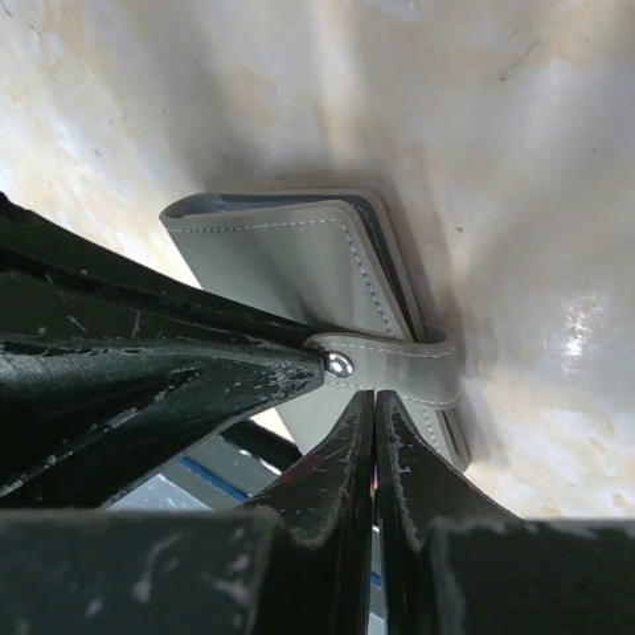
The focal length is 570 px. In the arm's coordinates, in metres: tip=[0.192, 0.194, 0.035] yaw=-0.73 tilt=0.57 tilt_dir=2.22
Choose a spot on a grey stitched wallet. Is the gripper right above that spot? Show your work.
Grey stitched wallet: at (291, 252)
Spot straight below the gripper: (424, 342)
Error right in the picture ~ -0.029 m
Error up in the picture ~ 0.031 m
Picture right, in the arm's axes = (cos(yaw), sin(yaw)) = (cos(-0.73), sin(-0.73)) = (0.745, -0.667)
Picture up, in the arm's axes = (-sin(yaw), cos(yaw)) = (0.667, 0.745)
Move = error right * picture right + error up * picture up = -0.029 * (0.745, -0.667) + 0.031 * (0.667, 0.745) = (-0.001, 0.042) m
New position = tip + move = (0.192, 0.194) + (-0.001, 0.042) = (0.191, 0.236) m
Length of the move = sqrt((-0.001)**2 + 0.042**2) = 0.042 m
Lined up (within 0.02 m)? 0.042 >= 0.02, so no
